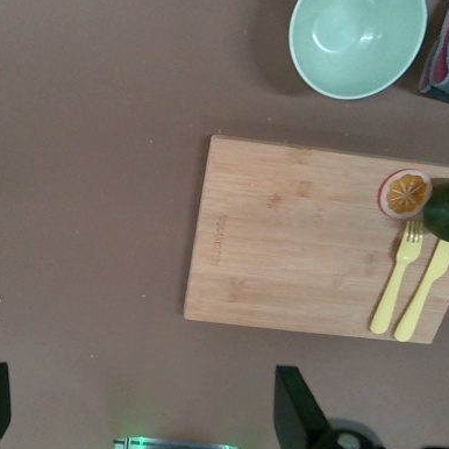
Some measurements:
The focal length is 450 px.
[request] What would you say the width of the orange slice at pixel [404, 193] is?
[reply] Maybe 0.056 meters.
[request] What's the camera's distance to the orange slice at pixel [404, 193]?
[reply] The camera is 0.494 meters from the orange slice at pixel [404, 193].
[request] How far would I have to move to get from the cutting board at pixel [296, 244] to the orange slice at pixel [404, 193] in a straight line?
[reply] That's roughly 0.130 meters.
